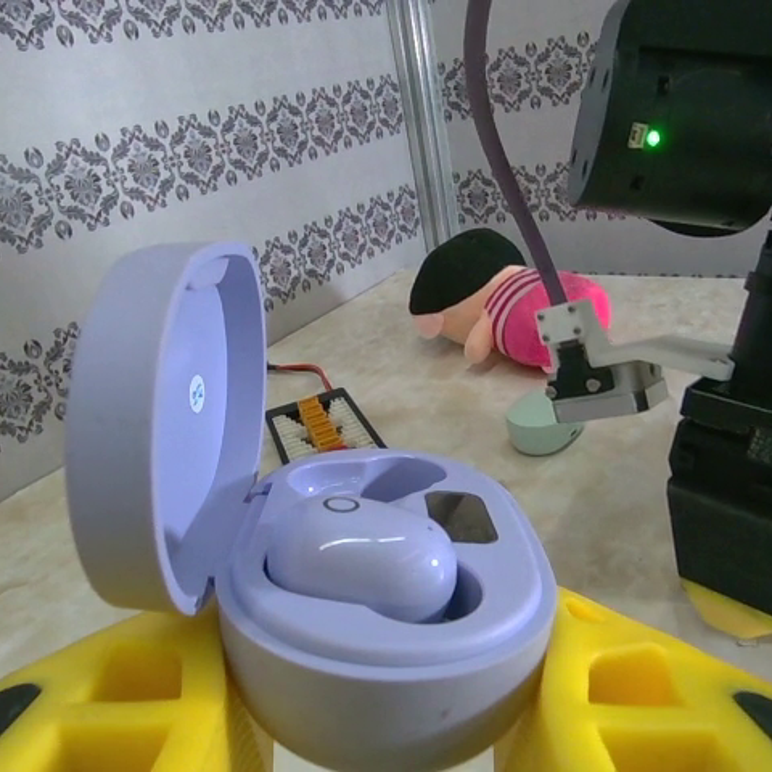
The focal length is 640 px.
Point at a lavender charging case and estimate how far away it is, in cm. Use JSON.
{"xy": [359, 690], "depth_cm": 6.0}
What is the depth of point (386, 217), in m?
0.810
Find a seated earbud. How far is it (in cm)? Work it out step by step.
Location: (369, 554)
Opposite edges: (275, 531), (455, 578)
Size in the image = √((455 − 275)² + (578 − 531)²) = 186 px
Actual size ≈ 2.1 cm
Depth = focal length × actual size / size in the image = 640 × 2.1 / 186 = 7.2 cm
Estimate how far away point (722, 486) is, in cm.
22.1
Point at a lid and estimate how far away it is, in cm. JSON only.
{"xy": [129, 478], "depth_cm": 6.0}
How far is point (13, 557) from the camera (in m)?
0.413
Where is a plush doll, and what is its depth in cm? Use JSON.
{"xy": [476, 296], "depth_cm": 52.8}
